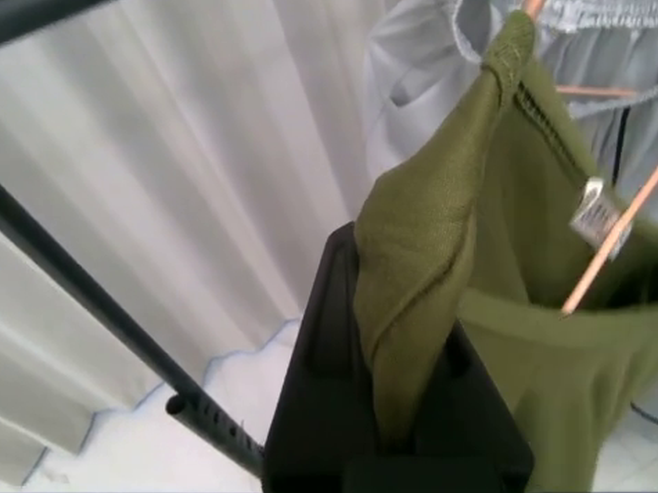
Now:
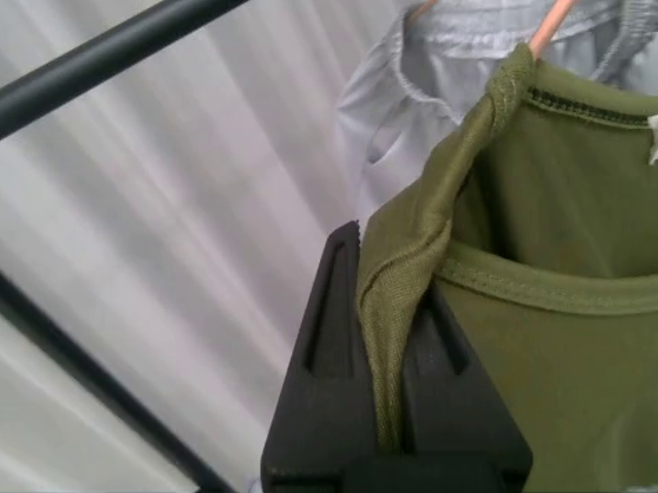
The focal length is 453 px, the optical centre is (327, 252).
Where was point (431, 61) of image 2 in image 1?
[490, 13]
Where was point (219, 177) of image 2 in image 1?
[222, 63]
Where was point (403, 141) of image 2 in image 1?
[437, 91]
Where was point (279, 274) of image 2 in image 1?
[269, 174]
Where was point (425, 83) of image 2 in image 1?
[476, 37]
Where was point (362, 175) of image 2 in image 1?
[381, 112]
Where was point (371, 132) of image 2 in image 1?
[403, 70]
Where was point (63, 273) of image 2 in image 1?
[44, 140]
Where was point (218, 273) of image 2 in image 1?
[207, 164]
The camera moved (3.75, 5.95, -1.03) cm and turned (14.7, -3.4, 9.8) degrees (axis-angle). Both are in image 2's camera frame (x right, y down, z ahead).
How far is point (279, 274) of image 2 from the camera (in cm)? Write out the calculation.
Match in image 1: (269, 174)
Lens distortion: small
Corrected for the turn = (269, 174) rotated by (-14.7, 3.4, -9.8) degrees = (294, 299)
Disparity in y = 299 - 274 = 25 px
Pixels from centre = 299 - 252 = 47 px
Depth = (focal length * move down - pixels from centre * move ahead) / disparity = (453 * 5.95 - 47 * (-1.03)) / 25 = (2695.35 - (-48.41)) / 25 = 2743.76 / 25 = 109.8 cm
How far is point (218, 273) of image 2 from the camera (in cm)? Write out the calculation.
Match in image 1: (207, 164)
Lens distortion: small
Corrected for the turn = (207, 164) rotated by (-14.7, 3.4, -9.8) degrees = (233, 300)
Disparity in y = 300 - 273 = 27 px
Pixels from centre = 300 - 252 = 48 px
Depth = (focal length * move down - pixels from centre * move ahead) / disparity = (453 * 5.95 - 48 * (-1.03)) / 27 = (2695.35 - (-49.44)) / 27 = 2744.79 / 27 = 101.7 cm
